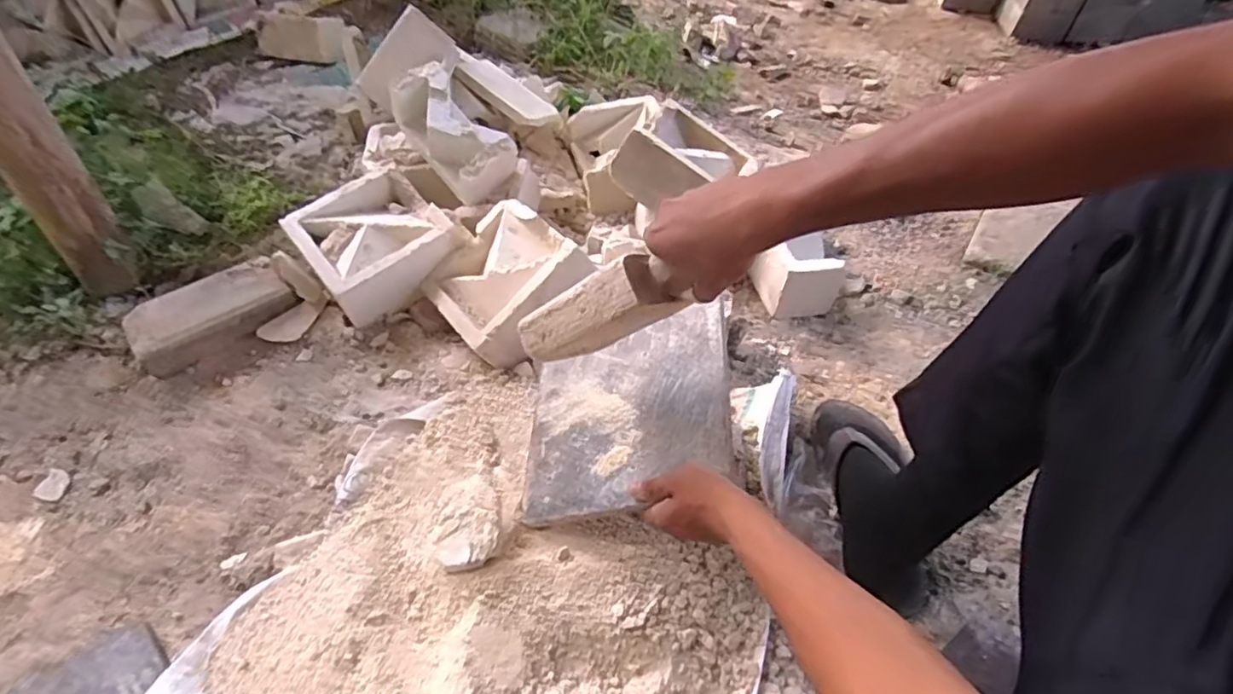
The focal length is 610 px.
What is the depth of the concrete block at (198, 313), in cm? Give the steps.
Edges: (131, 353), (281, 278)
Actual span ≈ 24.6 cm
Apparent span = √((281 - 131)² + (353 - 278)²) = 168 px
Distance = focal length · actual span / apparent span = 610 · 24.6 / 168 = 89.3 cm
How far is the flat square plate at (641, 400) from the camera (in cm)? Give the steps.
Edges: (720, 300), (525, 523)
Actual span ≈ 32.9 cm
Apparent span = √((720 - 525)² + (523 - 300)²) = 296 px
Distance = focal length · actual span / apparent span = 610 · 32.9 / 296 = 67.8 cm
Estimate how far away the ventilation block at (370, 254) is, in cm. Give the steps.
Edges: (326, 194), (407, 307)
Actual span ≈ 21.8 cm
Apparent span = √((407 - 326)² + (307 - 194)²) = 139 px
Distance = focal length · actual span / apparent span = 610 · 21.8 / 139 = 95.7 cm
